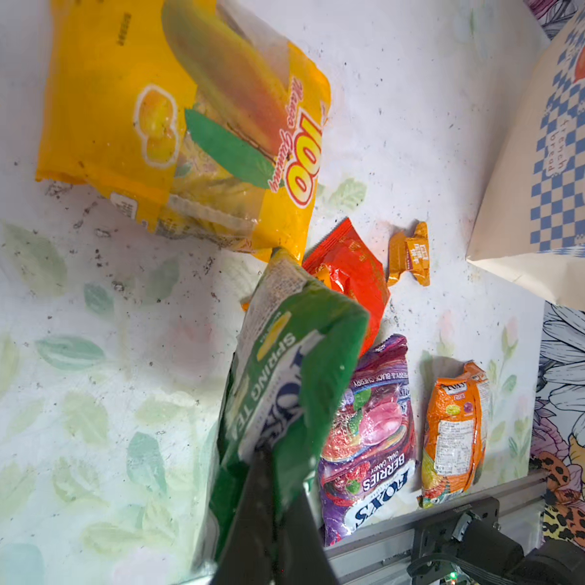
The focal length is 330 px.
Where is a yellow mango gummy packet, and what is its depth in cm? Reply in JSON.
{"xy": [187, 100], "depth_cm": 16.7}
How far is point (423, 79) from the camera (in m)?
0.378
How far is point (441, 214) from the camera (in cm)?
40.6
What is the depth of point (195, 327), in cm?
23.9
